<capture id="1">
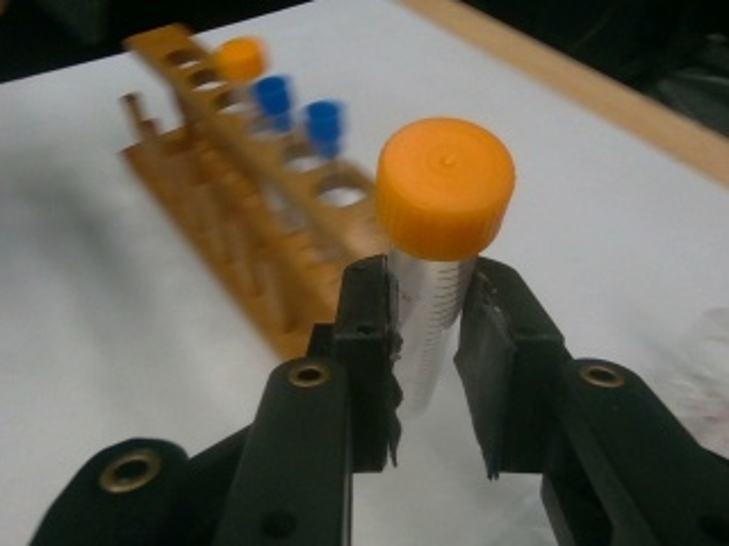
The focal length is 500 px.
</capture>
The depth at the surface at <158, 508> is 0.05 m.
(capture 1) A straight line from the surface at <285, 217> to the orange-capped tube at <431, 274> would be 0.23 m long.
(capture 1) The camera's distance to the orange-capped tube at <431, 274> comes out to 0.08 m.
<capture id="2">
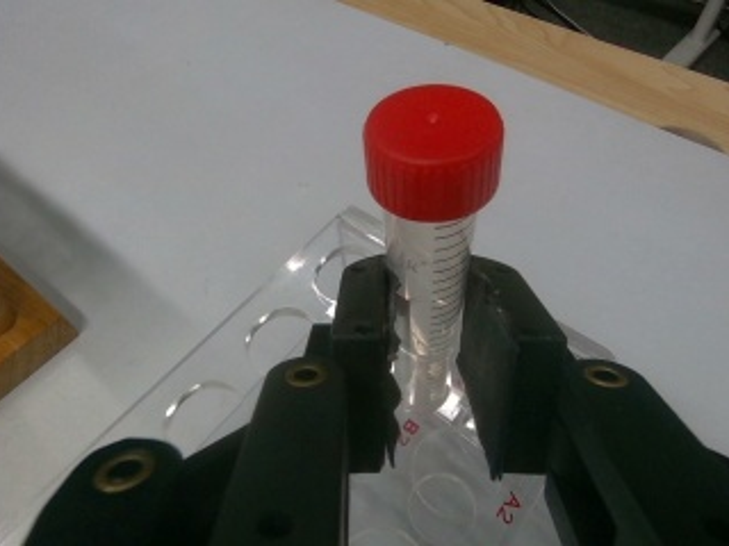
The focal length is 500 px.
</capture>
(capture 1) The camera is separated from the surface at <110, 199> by 0.34 m.
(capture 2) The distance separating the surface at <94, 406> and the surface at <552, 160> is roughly 0.23 m.
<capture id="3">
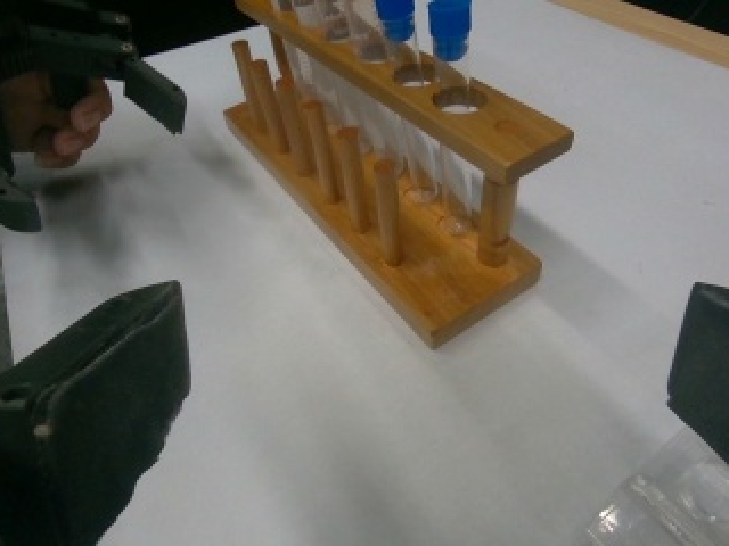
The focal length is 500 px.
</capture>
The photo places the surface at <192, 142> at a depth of 0.36 m.
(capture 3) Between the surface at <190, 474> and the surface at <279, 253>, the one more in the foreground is the surface at <190, 474>.
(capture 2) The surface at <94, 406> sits 0.19 m from the camera.
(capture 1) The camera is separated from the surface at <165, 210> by 0.31 m.
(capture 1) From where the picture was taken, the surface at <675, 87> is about 1.61 m away.
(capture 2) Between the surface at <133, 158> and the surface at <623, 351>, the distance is 0.25 m.
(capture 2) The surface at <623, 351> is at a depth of 0.18 m.
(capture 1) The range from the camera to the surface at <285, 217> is 0.29 m.
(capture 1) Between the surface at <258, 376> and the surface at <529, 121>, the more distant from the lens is the surface at <529, 121>.
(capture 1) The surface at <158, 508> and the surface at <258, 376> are 0.21 m apart.
